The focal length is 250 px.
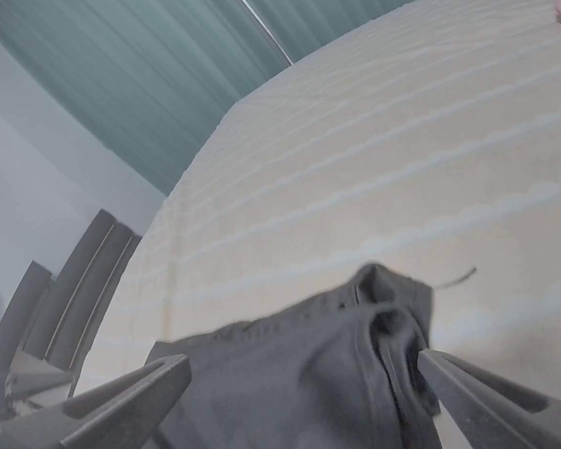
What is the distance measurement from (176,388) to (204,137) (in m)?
1.94

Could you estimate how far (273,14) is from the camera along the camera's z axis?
1121 millimetres

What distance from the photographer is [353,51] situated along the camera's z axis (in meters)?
0.61

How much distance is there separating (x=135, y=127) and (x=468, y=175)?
7.181ft

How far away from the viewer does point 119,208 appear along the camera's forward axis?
1904 mm

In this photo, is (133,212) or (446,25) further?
(133,212)

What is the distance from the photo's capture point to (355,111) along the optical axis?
36.4 cm

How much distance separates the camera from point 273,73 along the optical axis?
1.39m

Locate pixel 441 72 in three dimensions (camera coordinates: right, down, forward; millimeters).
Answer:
(230, -224, 289)

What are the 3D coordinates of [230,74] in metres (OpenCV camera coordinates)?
(-0.320, -0.934, 1.419)

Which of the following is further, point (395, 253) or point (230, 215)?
point (230, 215)

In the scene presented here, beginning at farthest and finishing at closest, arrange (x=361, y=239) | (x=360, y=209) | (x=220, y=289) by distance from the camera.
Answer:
1. (x=220, y=289)
2. (x=360, y=209)
3. (x=361, y=239)

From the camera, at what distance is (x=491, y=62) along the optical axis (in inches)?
9.31

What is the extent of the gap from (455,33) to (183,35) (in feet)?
4.92

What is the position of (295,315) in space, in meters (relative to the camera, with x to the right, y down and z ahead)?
(0.012, 0.075, 0.197)

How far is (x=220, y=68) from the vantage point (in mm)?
1400

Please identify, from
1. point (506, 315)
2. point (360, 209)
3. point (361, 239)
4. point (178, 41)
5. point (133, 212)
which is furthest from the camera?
point (133, 212)

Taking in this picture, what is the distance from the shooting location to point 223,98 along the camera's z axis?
155.1 centimetres

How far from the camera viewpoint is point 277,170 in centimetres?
39.3

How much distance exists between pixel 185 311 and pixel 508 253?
348 millimetres

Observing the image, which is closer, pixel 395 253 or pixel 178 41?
pixel 395 253

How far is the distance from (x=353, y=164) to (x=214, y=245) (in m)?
0.23

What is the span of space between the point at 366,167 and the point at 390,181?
44mm
